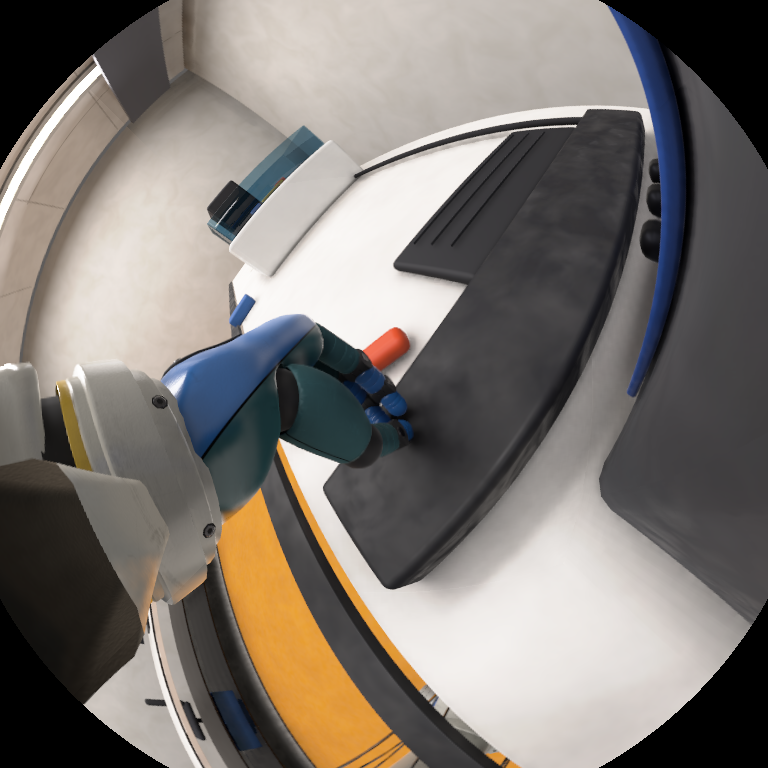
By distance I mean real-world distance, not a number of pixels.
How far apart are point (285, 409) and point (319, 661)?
67.50 inches

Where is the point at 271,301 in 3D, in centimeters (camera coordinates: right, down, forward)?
(-34.7, -25.5, 74.2)

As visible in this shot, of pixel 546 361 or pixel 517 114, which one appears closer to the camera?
pixel 546 361

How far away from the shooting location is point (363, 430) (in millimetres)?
104

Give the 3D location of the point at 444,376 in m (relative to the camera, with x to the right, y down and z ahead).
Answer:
(0.041, -0.005, 0.179)

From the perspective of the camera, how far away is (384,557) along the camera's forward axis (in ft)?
0.481

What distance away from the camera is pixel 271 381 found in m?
0.075

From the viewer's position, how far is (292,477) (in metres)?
1.593

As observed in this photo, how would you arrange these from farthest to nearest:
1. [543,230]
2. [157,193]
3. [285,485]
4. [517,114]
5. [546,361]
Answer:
[157,193] → [517,114] → [285,485] → [543,230] → [546,361]

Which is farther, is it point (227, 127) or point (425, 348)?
point (227, 127)

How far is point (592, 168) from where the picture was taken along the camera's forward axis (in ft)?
0.488

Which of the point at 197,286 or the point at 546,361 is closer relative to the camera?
the point at 546,361

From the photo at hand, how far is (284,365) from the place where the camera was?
3.49 inches

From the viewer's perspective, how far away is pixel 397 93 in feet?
4.075

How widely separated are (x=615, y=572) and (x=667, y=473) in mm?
146

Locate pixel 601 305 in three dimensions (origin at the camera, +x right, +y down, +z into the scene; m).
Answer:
(0.141, -0.051, 0.126)

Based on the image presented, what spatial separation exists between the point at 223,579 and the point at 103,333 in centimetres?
385.1

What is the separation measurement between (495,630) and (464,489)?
114mm

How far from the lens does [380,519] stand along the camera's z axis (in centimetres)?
16.2

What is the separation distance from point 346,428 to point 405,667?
128.5cm

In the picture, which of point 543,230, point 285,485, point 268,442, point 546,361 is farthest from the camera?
point 285,485

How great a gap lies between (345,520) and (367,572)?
6.8 cm

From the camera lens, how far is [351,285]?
0.427m
